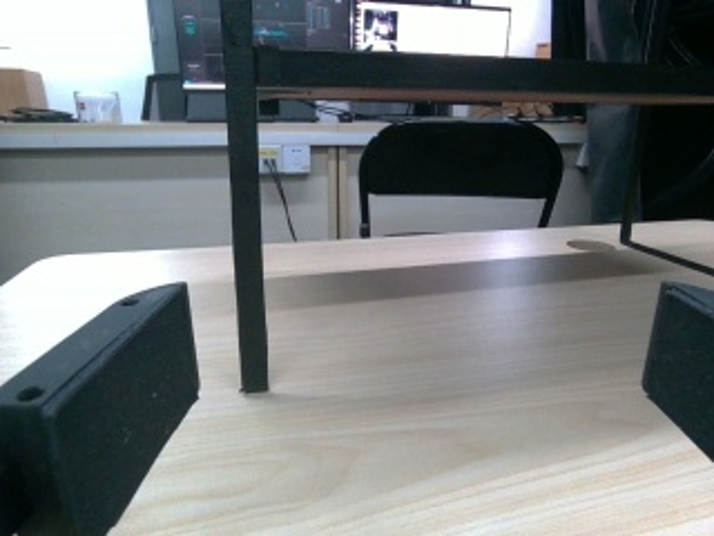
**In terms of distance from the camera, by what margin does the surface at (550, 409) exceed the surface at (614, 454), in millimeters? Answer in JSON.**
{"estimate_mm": 34}

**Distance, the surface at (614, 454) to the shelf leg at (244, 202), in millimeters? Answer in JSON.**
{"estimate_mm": 208}

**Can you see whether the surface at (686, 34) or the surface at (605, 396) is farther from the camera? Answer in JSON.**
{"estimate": "surface at (686, 34)"}

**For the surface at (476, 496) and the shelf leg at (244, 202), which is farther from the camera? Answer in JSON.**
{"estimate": "shelf leg at (244, 202)"}

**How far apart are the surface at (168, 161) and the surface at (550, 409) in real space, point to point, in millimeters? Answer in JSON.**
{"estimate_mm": 1381}

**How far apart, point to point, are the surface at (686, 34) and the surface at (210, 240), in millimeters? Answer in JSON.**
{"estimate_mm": 1493}

